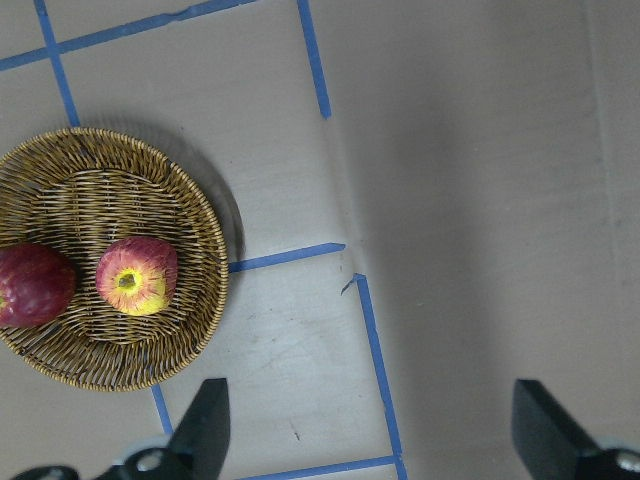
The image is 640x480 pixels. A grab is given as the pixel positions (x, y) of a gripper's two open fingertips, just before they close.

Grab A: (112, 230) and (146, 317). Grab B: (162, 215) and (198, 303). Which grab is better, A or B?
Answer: A

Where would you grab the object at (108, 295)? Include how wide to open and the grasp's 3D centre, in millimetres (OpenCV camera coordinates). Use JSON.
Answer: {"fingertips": [[113, 233], [170, 314]], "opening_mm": 90, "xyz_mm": [-171, 32, 428]}

